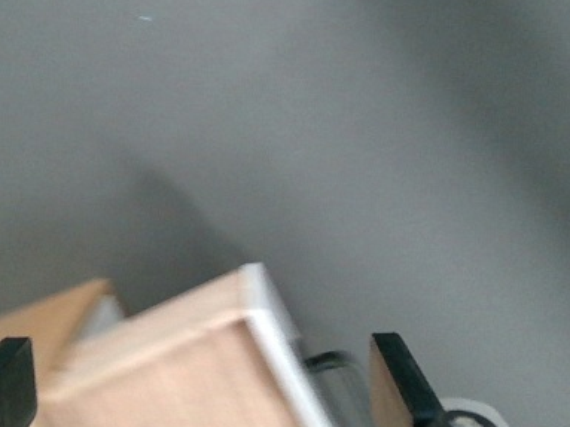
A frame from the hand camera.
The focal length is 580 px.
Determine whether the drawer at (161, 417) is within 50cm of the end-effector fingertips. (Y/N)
Y

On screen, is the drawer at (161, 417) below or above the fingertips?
below

